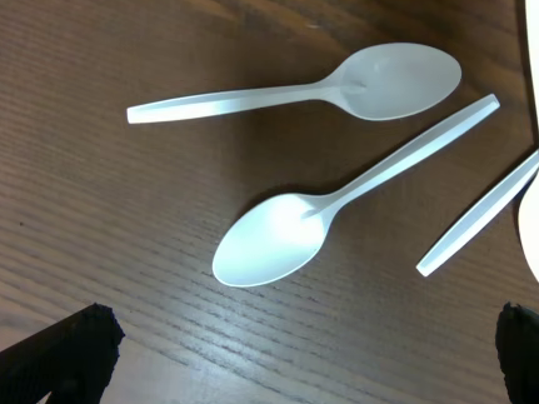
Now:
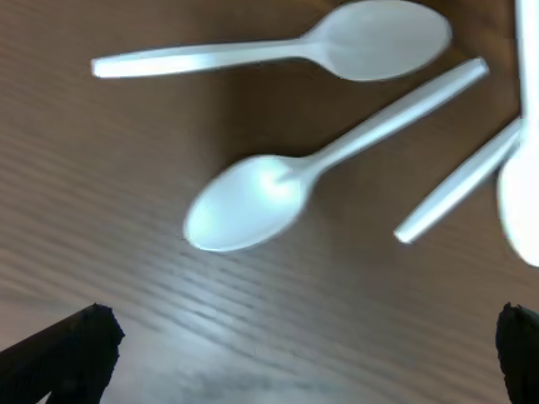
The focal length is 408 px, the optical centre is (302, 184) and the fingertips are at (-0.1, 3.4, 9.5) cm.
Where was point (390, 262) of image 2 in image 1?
[411, 295]
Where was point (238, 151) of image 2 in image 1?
[261, 190]
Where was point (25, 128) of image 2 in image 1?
[63, 171]
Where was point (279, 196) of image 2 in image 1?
[302, 233]
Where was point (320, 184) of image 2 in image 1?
[340, 220]
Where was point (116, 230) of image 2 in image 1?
[147, 267]
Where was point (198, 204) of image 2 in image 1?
[225, 241]
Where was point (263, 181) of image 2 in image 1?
[286, 219]
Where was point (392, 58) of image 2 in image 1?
[407, 97]
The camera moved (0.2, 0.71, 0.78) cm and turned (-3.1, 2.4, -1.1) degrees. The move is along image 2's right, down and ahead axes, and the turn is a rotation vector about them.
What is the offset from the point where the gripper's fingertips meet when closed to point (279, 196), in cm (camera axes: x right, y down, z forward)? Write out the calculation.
Match in image 1: (302, 233)
Lens distortion: small, but the point shifts too little to triangulate reliably
Estimated depth ≈ 19.7 cm
Right of the camera = (x - centre x) · depth / focal length = (279 - 302) · 19.7 / 408 = -1.1 cm
Down from the camera = (y - centre y) · depth / focal length = (196 - 184) · 19.7 / 408 = 0.6 cm
From the fingertips = (right, down, depth) - fingertips = (-1.1, 0.6, 19.7) - (-0.1, 3.4, 9.5) = (-1.0, -2.8, 10.2) cm
Between the fingers? no
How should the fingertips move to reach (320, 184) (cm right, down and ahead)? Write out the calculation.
Match in image 1: (340, 220)
Lens distortion: small
Corrected for the turn = (340, 220) rotated by (3.1, -2.4, 1.1) degrees = (322, 198)
Parallax in y = 198 - 184 = 14 px
Pixels from centre = 198 - 184 = 14 px
Depth = (focal length · move down - pixels from centre · move ahead) / parallax = (408 · 0.71 - 14 · 0.78) / 14 = (289.68 - 10.92) / 14 = 278.76 / 14 = 19.9 cm
Right of the camera = (x - centre x) · depth / focal length = (320 - 302) · 19.9 / 408 = 0.9 cm
Down from the camera = (y - centre y) · depth / focal length = (184 - 184) · 19.9 / 408 = 0.0 cm
From the fingertips = (right, down, depth) - fingertips = (0.9, 0.0, 19.9) - (-0.1, 3.4, 9.5) = (1.0, -3.4, 10.4) cm
Between the fingers? no
